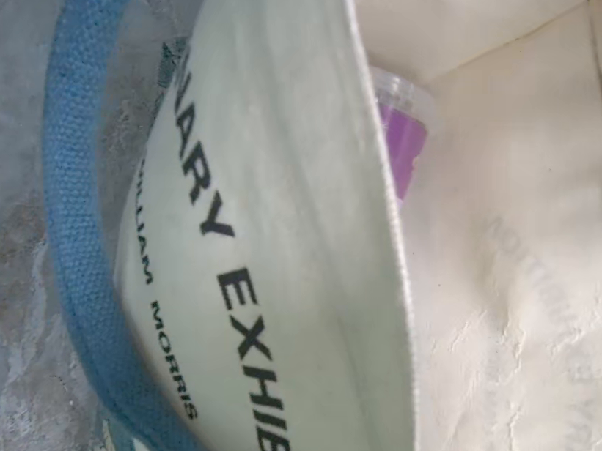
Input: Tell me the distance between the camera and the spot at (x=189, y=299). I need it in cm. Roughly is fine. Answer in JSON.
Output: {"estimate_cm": 14}
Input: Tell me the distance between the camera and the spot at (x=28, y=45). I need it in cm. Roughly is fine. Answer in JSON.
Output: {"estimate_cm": 38}
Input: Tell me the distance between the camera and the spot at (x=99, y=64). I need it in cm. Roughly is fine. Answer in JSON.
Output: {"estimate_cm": 19}
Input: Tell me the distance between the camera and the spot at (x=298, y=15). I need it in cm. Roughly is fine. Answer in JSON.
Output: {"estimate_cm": 9}
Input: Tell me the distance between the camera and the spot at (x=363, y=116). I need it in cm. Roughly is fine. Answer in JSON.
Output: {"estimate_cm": 8}
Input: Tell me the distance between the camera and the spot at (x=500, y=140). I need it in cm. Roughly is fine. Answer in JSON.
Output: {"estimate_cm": 26}
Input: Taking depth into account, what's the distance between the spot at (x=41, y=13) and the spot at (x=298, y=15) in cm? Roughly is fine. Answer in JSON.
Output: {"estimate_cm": 35}
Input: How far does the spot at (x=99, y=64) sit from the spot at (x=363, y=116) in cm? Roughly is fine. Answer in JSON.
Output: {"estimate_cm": 14}
